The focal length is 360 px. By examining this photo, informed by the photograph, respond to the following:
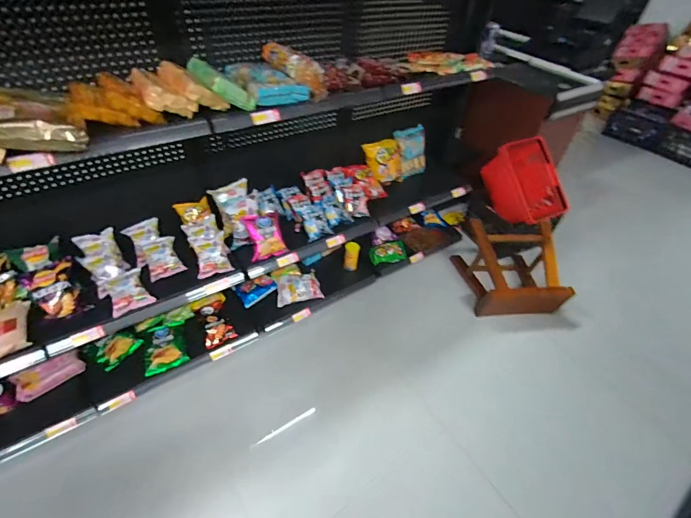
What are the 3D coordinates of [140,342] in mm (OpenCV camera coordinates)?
(-895, 364, 1569)

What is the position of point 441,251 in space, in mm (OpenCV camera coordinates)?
(567, -46, 2123)

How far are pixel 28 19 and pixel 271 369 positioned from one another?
57.71 inches

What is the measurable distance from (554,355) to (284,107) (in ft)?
5.68

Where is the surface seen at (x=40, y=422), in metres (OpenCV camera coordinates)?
(-1.203, 0.644, 1.422)

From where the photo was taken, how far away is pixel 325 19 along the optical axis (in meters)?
1.36

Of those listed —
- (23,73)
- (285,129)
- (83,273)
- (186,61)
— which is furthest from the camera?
(285,129)

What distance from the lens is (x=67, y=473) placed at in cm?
143.1

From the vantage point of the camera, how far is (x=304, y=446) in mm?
1690

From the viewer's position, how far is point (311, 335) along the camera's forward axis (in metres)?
1.79

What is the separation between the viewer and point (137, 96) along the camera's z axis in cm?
104.0

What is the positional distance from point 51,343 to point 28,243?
42.1 centimetres

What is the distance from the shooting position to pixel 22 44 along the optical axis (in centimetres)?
97.6

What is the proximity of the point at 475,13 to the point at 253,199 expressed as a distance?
4.603 feet

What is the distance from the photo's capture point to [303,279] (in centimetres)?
177.8

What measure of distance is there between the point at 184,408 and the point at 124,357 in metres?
0.33

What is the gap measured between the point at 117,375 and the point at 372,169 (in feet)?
4.89

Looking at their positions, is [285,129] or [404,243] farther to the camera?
[404,243]

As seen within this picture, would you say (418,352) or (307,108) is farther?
(418,352)

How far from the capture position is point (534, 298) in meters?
1.70

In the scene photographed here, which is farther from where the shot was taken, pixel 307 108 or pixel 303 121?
pixel 303 121

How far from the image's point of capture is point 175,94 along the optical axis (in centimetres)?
107.1

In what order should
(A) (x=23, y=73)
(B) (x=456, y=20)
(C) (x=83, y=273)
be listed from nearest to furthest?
(A) (x=23, y=73)
(C) (x=83, y=273)
(B) (x=456, y=20)
